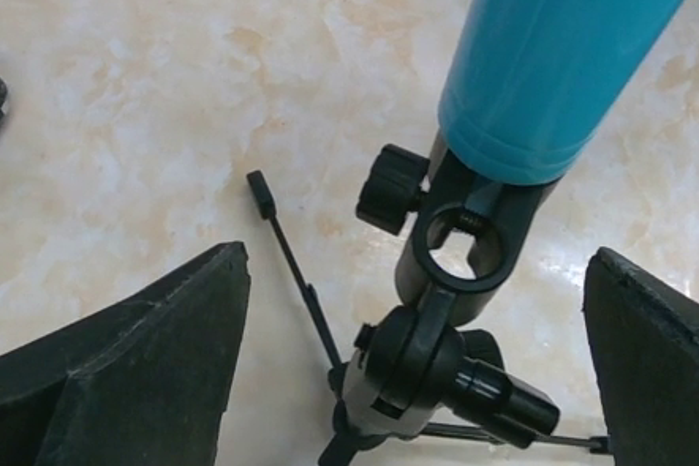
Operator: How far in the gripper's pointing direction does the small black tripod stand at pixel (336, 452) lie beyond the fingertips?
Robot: 6 millimeters
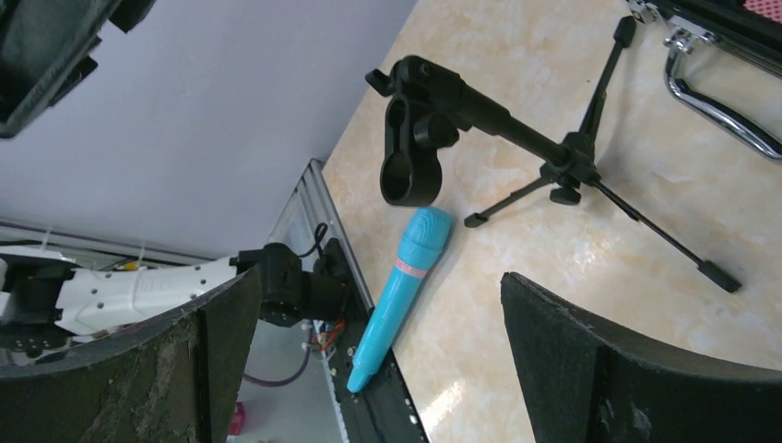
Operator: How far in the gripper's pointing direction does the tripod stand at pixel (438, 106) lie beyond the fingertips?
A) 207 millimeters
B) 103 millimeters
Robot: B
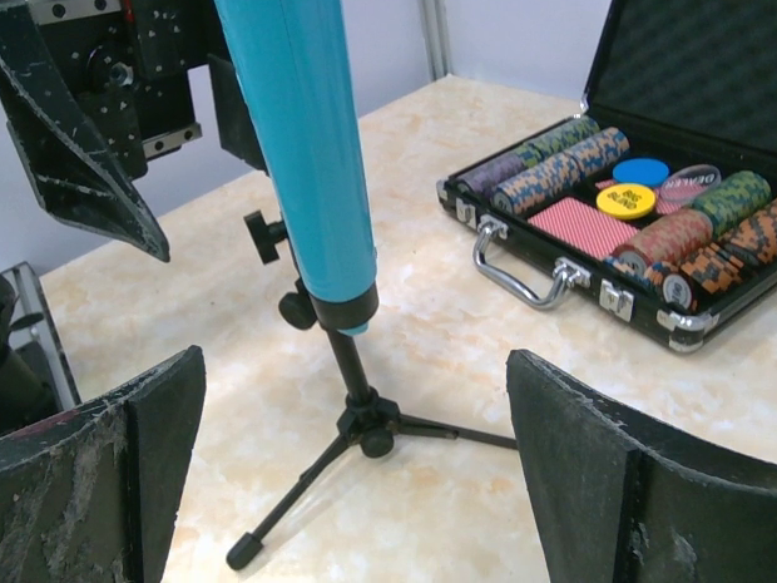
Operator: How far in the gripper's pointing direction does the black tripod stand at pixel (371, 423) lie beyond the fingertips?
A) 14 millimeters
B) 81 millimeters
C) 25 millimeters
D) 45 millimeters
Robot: B
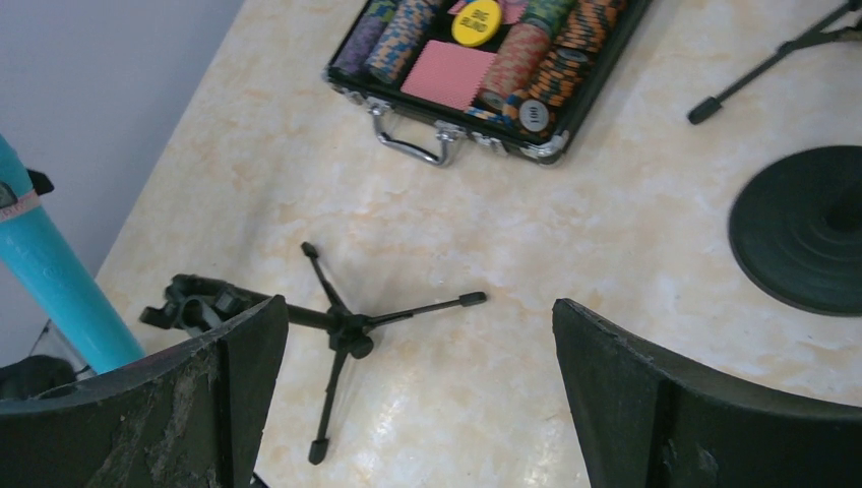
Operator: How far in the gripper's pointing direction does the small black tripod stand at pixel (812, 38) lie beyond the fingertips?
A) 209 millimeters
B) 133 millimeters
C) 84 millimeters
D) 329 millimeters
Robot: A
